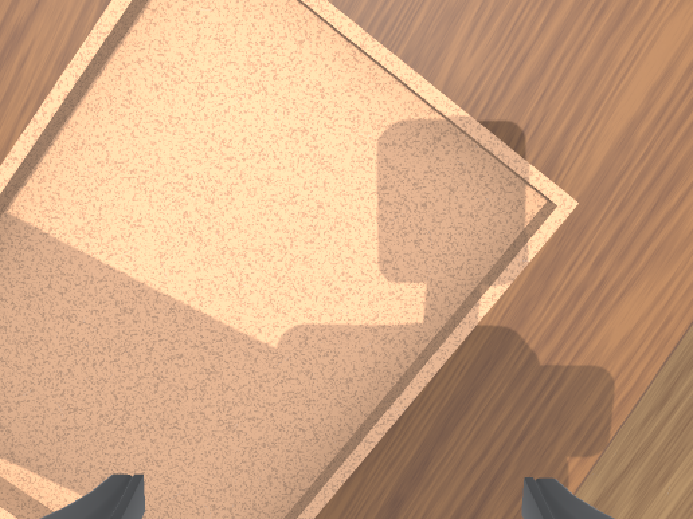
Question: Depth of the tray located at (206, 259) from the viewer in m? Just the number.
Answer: 0.254

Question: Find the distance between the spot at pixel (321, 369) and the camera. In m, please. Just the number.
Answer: 0.261

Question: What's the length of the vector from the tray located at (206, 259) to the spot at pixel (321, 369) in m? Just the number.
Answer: 0.056

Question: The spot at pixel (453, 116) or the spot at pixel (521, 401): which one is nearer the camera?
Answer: spot at pixel (453, 116)

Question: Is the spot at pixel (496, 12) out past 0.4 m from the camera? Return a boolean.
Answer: false

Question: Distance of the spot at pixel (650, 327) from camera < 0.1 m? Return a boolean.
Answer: false

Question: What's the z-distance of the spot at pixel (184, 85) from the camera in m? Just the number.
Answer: 0.242

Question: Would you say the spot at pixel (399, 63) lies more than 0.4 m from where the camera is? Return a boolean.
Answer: false

